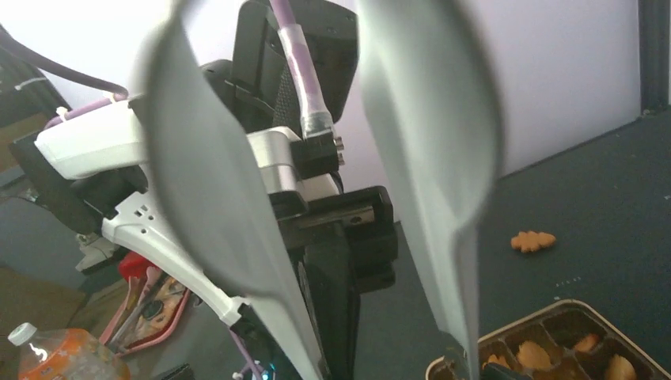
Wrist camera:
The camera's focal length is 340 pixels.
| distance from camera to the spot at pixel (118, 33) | 555 millimetres |
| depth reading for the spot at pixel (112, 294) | 2738 millimetres |
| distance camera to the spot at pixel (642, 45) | 625 millimetres |
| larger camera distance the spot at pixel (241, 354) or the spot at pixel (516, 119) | the spot at pixel (516, 119) |
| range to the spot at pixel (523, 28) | 605 millimetres |
